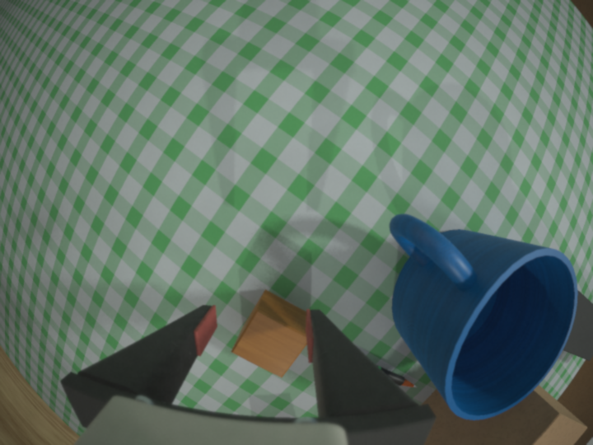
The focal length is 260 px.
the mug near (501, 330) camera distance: 13.1 cm.
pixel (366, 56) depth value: 14.1 cm.
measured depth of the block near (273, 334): 12.5 cm.
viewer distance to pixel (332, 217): 15.1 cm.
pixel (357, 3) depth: 13.7 cm.
